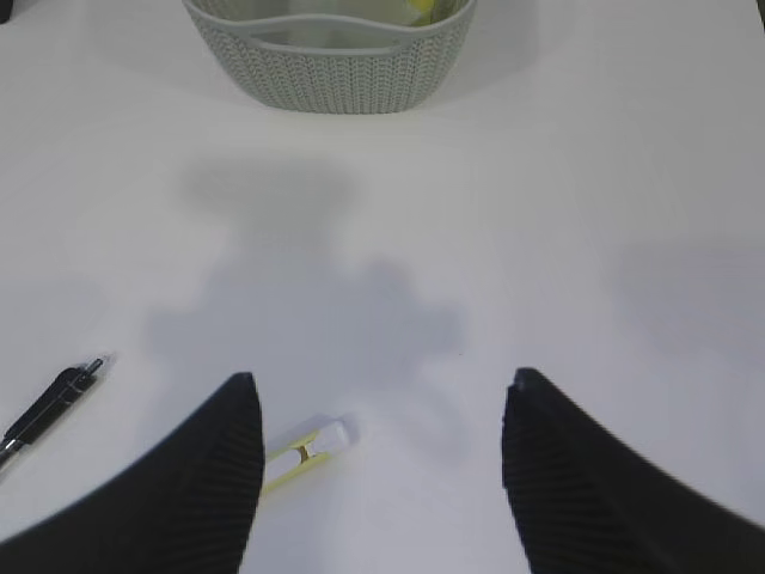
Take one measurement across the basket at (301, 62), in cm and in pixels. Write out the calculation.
Real size ≈ 12.5 cm
Edge pixels: (216, 56), (456, 56)
Apparent size = 456 - 216 = 240 px
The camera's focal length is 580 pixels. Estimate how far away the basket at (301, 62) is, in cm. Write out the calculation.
Distance from the camera = focal length * real size / apparent size = 580 * 12.5 / 240 = 30.2 cm
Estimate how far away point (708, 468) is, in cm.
29.6
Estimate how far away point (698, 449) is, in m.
0.299
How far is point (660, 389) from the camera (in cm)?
30.8
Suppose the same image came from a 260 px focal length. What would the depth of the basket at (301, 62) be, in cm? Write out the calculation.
Distance from the camera = focal length * real size / apparent size = 260 * 12.5 / 240 = 13.5 cm
